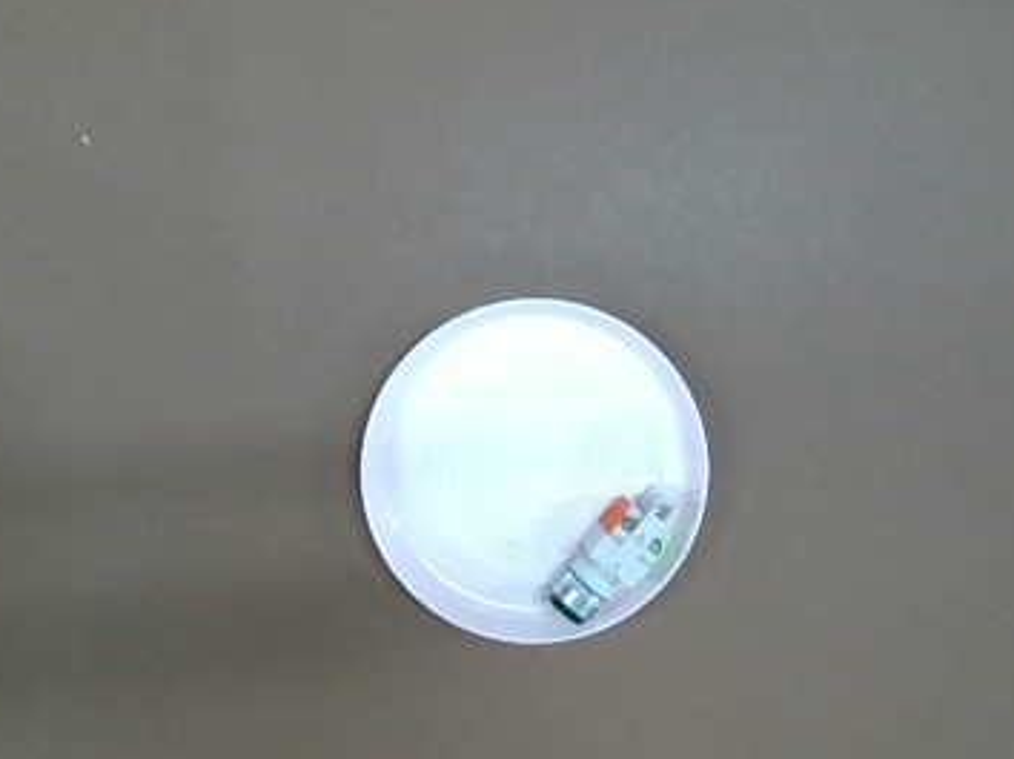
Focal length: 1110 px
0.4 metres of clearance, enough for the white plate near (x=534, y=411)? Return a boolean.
true
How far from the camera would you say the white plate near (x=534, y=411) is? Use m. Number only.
0.600
